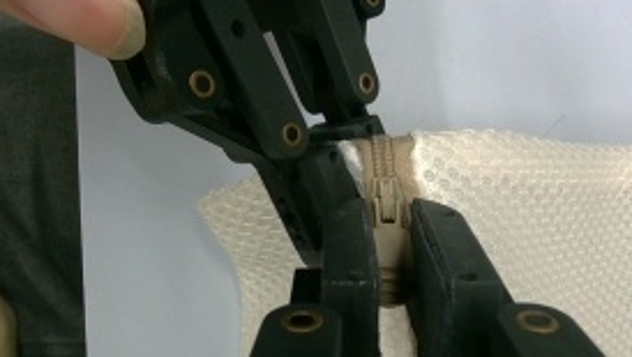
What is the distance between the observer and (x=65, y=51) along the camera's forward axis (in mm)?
272

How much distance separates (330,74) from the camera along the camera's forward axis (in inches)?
5.17

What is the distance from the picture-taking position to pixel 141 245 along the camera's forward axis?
17.1 cm

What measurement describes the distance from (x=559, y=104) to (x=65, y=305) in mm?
246

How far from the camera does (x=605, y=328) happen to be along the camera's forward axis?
162mm

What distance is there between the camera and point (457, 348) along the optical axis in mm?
71

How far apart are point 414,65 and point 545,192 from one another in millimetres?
68

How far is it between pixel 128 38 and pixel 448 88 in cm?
12.8

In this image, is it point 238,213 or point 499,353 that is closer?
point 499,353

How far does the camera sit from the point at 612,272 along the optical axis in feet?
0.533

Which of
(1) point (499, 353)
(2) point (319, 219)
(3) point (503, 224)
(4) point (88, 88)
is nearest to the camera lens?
(1) point (499, 353)

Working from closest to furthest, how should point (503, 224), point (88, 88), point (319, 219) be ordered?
point (319, 219) < point (503, 224) < point (88, 88)

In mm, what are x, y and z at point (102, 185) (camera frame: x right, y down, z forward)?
(-73, 3, 176)

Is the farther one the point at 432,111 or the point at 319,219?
the point at 432,111

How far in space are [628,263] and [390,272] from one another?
0.381 feet

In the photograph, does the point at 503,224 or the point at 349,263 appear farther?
the point at 503,224

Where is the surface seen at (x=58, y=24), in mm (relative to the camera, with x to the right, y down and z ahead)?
(-45, -27, 92)

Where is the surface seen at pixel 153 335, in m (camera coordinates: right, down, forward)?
(-0.053, 0.052, 0.164)

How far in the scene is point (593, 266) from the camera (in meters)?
0.163

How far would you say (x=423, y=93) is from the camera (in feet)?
0.624

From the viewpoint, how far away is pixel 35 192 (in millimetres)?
256

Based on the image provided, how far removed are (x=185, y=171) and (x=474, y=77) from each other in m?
0.113

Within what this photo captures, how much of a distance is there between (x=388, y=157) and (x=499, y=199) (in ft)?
0.249
